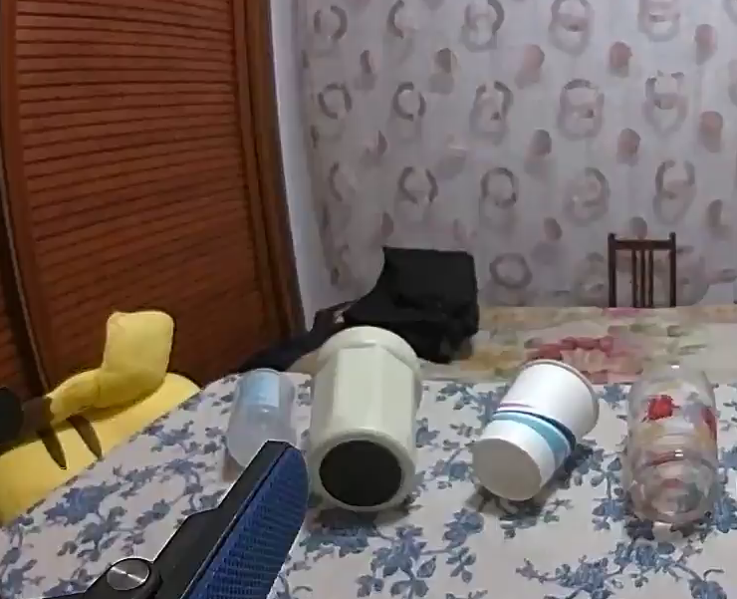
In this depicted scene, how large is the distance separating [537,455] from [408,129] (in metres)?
2.052

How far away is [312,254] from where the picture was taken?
2.583 metres

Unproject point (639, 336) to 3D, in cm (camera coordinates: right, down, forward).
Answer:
(61.1, 8.7, 129.4)

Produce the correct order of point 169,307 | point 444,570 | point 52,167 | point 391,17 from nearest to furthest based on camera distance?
point 444,570 → point 52,167 → point 169,307 → point 391,17

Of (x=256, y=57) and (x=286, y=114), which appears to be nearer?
(x=256, y=57)

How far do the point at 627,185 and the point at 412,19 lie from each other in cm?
101.8

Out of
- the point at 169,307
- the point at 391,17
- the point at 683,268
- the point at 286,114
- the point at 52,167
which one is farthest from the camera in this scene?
the point at 286,114

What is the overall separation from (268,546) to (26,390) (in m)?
1.019

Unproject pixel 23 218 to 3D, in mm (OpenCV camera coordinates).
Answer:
(-583, -123, 896)

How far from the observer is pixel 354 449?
372 mm

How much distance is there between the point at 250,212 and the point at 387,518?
3.953 feet

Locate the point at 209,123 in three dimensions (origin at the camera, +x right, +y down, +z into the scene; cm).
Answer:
(-37.8, -39.1, 133.9)

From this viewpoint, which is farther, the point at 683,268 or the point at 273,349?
the point at 683,268

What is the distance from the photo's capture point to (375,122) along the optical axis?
2.313m

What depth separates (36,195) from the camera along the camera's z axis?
0.917 metres

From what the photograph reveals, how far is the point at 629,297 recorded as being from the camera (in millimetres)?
2076

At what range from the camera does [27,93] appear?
878mm

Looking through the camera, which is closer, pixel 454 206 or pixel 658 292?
pixel 658 292

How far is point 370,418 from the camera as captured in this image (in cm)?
38.0

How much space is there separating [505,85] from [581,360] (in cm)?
123.2

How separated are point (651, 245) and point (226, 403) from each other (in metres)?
1.809

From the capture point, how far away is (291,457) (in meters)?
0.114

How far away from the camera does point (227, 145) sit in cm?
140.2
